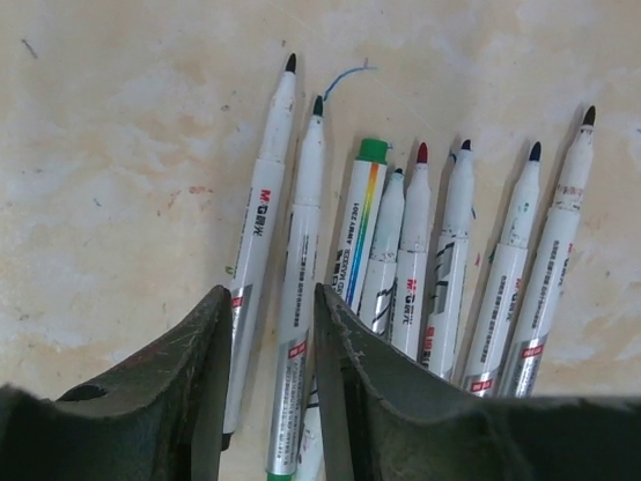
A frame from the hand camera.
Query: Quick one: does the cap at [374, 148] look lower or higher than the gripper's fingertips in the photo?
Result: higher
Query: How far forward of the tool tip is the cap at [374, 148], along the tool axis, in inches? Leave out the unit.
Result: 1.7
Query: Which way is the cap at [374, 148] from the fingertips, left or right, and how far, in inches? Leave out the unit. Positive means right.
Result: +1.3
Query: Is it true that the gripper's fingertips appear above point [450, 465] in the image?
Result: yes
